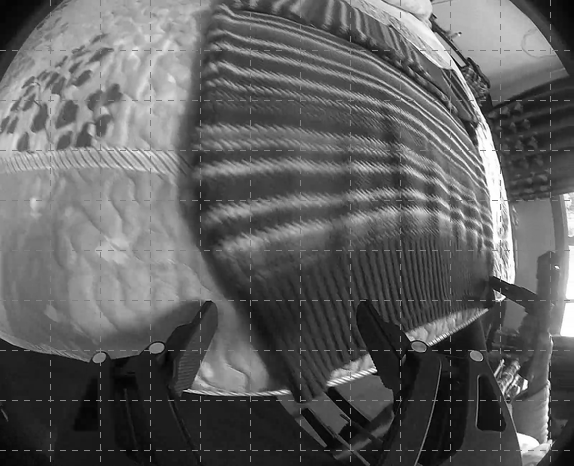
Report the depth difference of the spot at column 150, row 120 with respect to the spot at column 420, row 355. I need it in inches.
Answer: Around 1.7 inches
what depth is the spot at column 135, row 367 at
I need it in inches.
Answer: Around 2.2 inches
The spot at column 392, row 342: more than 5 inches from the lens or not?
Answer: Nope
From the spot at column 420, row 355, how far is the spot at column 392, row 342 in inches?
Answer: Around 0.5 inches
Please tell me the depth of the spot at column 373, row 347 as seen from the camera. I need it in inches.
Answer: Around 3.5 inches
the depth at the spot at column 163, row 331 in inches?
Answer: Around 4.3 inches
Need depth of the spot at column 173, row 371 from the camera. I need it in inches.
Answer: Around 2.4 inches
